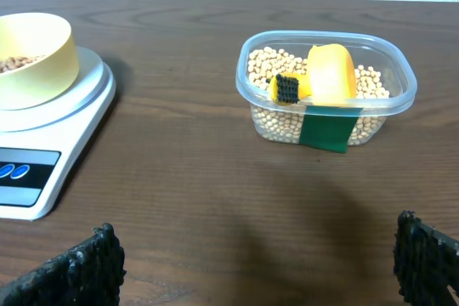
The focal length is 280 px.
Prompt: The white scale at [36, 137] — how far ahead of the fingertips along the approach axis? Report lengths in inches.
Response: about 6.7 inches

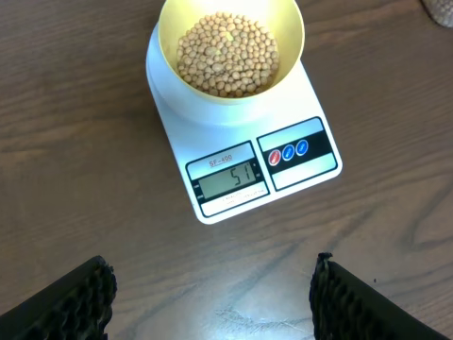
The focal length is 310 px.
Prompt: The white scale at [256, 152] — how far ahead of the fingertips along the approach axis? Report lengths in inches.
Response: about 8.0 inches

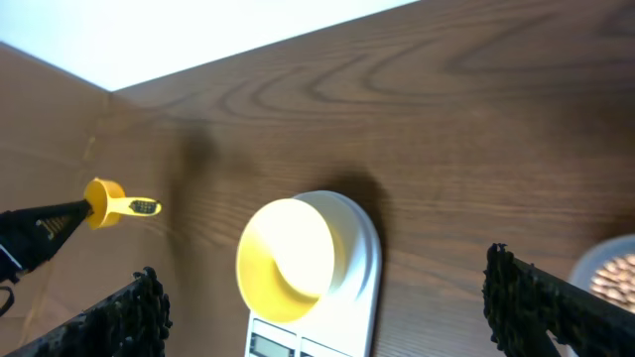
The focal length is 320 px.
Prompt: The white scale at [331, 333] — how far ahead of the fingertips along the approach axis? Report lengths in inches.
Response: about 6.3 inches

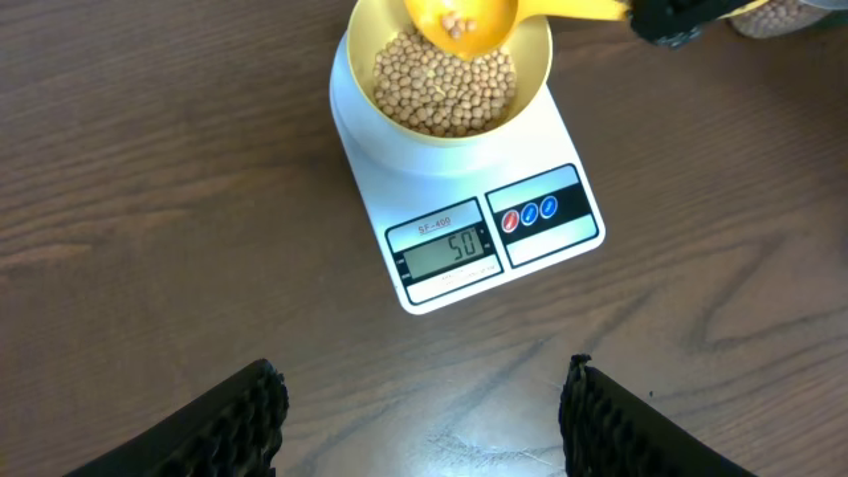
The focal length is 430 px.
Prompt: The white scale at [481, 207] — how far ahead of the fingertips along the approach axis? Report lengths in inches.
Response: about 8.0 inches

